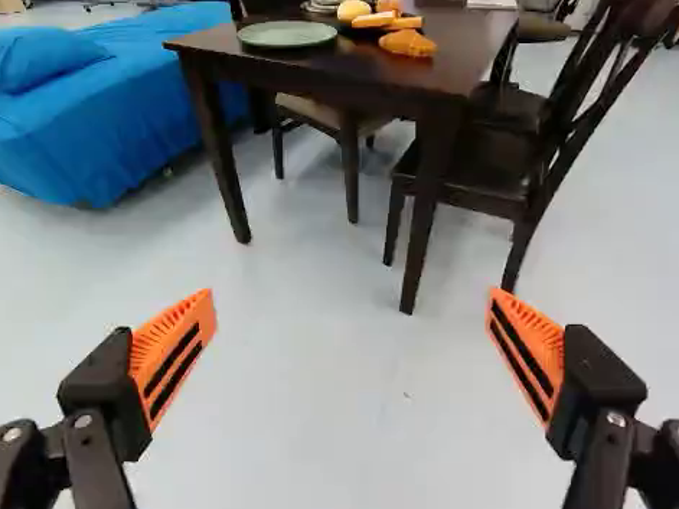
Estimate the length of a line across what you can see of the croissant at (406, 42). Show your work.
Real size ≈ 12.9 cm
Edges: (380, 38), (435, 47)
Size in pixels = √((435 - 380)² + (47 - 38)²) = 56 px
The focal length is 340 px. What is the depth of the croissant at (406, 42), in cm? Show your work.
Depth = focal length × real size / size in pixels = 340 × 12.9 / 56 = 78.3 cm
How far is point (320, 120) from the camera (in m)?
1.191
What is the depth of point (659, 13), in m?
0.589
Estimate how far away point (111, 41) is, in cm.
153.8
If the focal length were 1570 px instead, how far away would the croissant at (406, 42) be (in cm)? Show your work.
Depth = focal length × real size / size in pixels = 1570 × 12.9 / 56 = 361.7 cm
